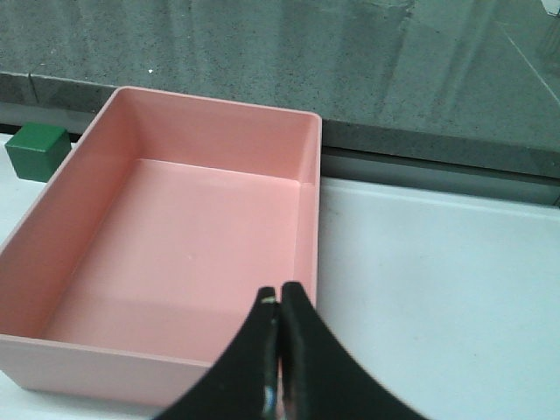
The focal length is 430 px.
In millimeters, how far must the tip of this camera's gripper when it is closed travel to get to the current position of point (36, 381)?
300

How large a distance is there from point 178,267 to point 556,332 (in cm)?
39.3

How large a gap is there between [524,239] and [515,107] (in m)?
0.19

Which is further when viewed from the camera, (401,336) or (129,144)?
(129,144)

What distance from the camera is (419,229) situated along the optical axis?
535 mm

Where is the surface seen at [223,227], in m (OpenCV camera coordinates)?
(-0.061, 0.032, 0.490)

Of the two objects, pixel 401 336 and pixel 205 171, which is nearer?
pixel 401 336

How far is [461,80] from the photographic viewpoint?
64.2 cm

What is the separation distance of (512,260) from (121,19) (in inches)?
24.87

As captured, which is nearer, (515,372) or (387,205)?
(515,372)

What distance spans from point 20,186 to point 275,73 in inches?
13.65

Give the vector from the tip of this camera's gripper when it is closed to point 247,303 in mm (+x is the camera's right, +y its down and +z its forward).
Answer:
(-32, 69, 305)

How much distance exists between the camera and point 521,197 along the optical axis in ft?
1.94

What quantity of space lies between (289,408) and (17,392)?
1.131ft

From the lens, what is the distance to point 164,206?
1.653 feet

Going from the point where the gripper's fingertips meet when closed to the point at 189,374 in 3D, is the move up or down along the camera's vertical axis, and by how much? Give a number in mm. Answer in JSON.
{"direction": "down", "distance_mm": 84}

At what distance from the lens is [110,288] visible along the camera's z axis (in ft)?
1.37

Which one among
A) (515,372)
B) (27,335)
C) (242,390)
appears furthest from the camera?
(515,372)

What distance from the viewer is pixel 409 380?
39.1 centimetres

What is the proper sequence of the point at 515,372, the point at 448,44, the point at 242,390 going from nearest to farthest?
1. the point at 242,390
2. the point at 515,372
3. the point at 448,44

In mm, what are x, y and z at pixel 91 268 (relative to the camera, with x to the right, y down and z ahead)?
(-184, 68, 430)

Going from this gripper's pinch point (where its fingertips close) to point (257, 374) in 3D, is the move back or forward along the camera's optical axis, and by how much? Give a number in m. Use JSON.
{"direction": "back", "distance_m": 0.043}

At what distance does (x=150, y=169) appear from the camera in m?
0.55

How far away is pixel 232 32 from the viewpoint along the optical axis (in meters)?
0.67

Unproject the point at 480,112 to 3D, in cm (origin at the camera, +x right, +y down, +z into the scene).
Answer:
(27.0, -11.6, 57.6)

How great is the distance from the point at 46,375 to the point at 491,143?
20.36 inches

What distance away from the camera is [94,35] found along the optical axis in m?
0.61
